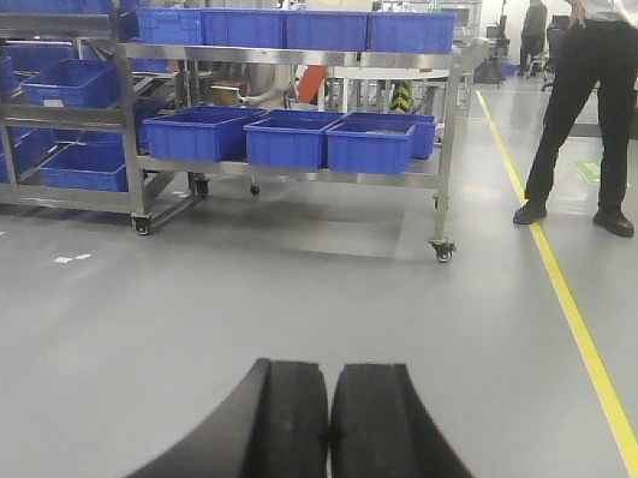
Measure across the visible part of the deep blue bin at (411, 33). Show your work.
Physical size ≈ 32.5 cm
Edges: (369, 33), (453, 33)
Size in the image = 453 - 369 = 84 px
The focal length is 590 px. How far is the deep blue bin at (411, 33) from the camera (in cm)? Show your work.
Distance from the camera = focal length · physical size / size in the image = 590 · 32.5 / 84 = 228.3 cm
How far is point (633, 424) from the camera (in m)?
1.606
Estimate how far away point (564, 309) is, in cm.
222.3
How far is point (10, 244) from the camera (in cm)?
273.9
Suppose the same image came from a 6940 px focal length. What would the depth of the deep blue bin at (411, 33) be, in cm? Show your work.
Distance from the camera = focal length · physical size / size in the image = 6940 · 32.5 / 84 = 2685.1 cm
